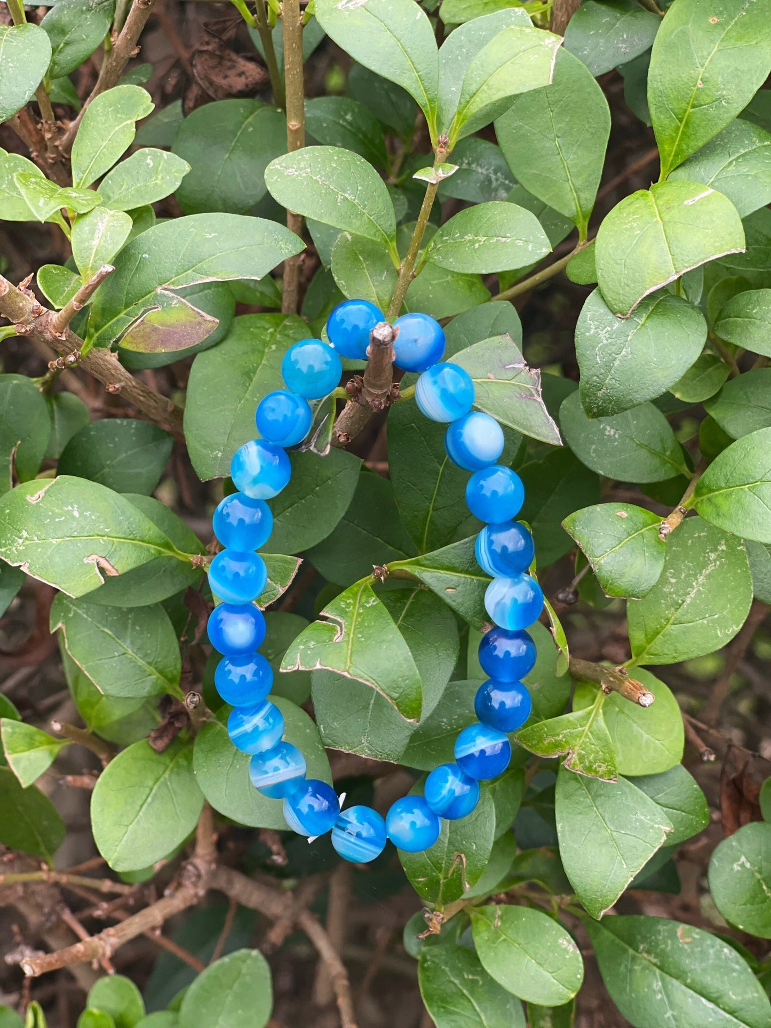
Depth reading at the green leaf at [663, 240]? The depth is 17.9cm.
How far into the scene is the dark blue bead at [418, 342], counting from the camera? 18.2cm.
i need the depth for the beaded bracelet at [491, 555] Approximately 18.9cm.
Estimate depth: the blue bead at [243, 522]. Depth: 18.9cm.
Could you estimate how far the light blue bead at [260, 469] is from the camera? It's about 18.6cm away.
